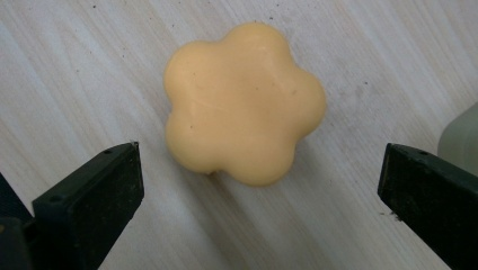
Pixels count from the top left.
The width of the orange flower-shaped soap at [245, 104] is 0.057 metres.
